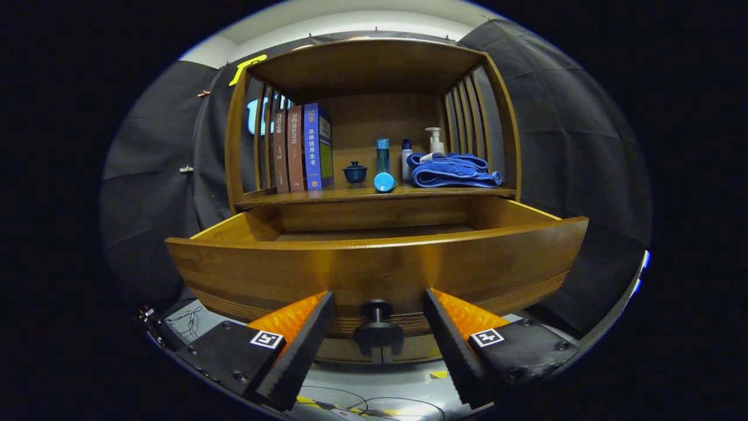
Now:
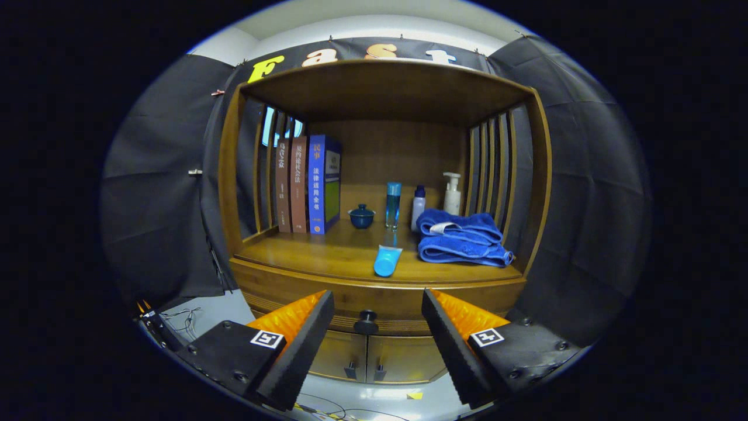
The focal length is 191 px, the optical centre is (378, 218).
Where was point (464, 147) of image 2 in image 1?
[441, 109]
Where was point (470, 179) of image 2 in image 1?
[450, 133]
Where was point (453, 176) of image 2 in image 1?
[434, 130]
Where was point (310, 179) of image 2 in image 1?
[305, 139]
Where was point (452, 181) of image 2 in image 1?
[434, 134]
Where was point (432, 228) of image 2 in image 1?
[422, 158]
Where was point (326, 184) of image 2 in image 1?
[320, 144]
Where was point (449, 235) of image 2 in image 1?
[438, 162]
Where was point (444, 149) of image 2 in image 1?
[423, 113]
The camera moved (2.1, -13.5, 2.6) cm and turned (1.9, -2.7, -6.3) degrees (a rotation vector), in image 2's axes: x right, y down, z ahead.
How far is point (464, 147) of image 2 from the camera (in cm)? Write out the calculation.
Same point in image 1: (441, 109)
Lens distortion: too large to triangulate
Estimated depth ~ 54.2 cm
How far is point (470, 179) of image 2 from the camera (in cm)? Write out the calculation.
Same point in image 1: (450, 133)
Lens distortion: too large to triangulate
Estimated depth ~ 52.5 cm
